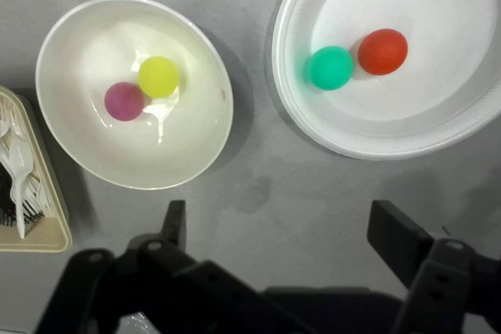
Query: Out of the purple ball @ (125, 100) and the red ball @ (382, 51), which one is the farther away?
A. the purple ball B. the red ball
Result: A. the purple ball
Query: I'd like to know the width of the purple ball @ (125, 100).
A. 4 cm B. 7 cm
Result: A. 4 cm
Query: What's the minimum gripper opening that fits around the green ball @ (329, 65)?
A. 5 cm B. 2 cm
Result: A. 5 cm
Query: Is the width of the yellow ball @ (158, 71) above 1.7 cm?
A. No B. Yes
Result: B. Yes
